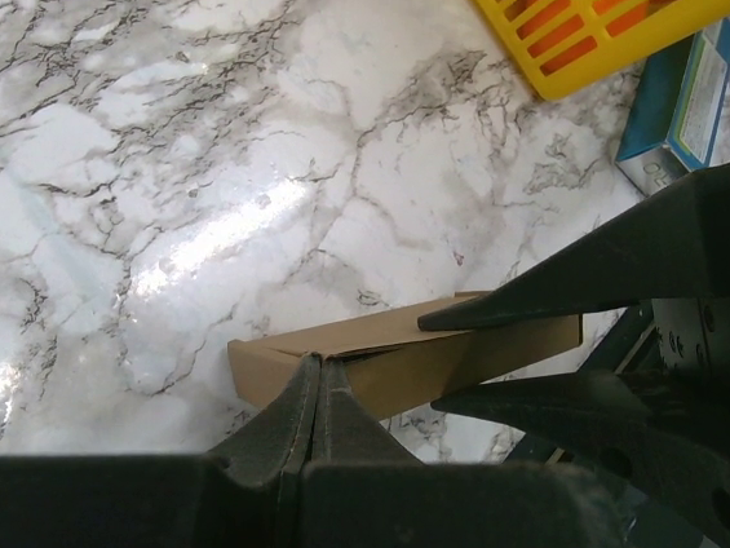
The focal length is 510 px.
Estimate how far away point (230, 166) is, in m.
0.248
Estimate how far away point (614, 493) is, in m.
0.323
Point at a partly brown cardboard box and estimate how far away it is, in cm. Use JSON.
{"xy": [402, 366], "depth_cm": 16.3}
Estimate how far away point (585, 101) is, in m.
0.386
